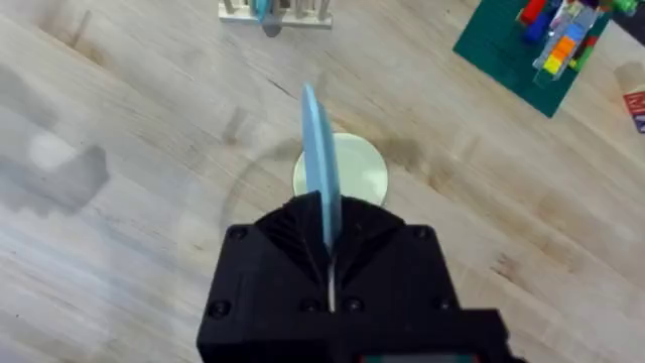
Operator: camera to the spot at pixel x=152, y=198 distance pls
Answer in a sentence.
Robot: Seen from the camera, the spot at pixel x=152, y=198 lies at a depth of 16.6 inches.
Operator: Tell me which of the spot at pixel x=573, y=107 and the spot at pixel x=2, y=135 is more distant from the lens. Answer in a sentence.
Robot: Comparing the spot at pixel x=573, y=107 with the spot at pixel x=2, y=135, the object at greater depth is the spot at pixel x=573, y=107.
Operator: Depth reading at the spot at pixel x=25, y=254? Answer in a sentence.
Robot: The camera is separated from the spot at pixel x=25, y=254 by 16.1 inches.
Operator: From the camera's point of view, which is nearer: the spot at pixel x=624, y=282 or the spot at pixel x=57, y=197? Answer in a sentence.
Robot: Comparing how far the spot at pixel x=624, y=282 and the spot at pixel x=57, y=197 are from the camera, the nearer is the spot at pixel x=57, y=197.
